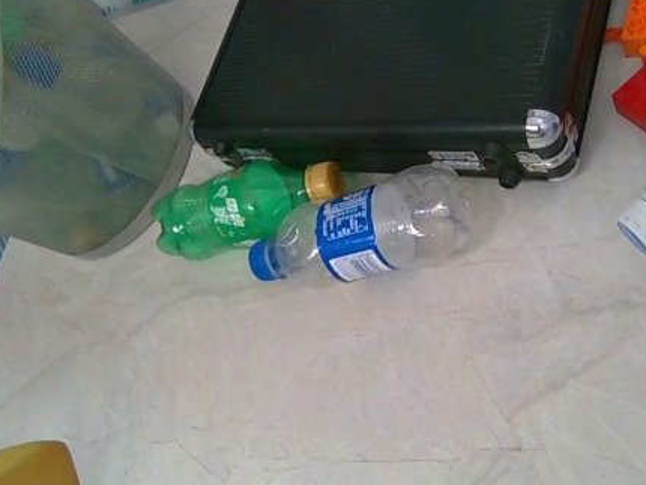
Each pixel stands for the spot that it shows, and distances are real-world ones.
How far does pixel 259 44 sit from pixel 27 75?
0.17 m

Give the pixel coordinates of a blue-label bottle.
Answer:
(373, 228)

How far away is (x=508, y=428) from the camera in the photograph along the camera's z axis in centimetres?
31.9

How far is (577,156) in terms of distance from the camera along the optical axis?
338 mm

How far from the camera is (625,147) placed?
339 millimetres

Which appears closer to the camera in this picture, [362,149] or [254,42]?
[362,149]

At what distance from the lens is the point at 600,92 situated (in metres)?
0.36

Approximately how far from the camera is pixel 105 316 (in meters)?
0.56

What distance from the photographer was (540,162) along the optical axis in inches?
12.92

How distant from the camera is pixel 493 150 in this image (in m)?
0.33

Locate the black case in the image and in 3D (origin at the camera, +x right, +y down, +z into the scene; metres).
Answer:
[409,21], at (0.057, -0.146, 0.387)

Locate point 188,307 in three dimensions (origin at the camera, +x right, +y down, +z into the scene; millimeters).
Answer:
(-112, 54, 499)

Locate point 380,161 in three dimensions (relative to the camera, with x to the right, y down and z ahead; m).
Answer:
(0.040, -0.055, 0.402)

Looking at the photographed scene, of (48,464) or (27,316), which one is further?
(27,316)

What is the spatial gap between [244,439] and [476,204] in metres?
0.23

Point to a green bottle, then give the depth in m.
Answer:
(235, 204), 0.425 m

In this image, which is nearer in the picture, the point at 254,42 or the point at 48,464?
the point at 48,464

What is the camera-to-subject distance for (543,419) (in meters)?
0.31

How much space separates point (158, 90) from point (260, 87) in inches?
6.15

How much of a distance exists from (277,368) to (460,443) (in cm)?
14.6
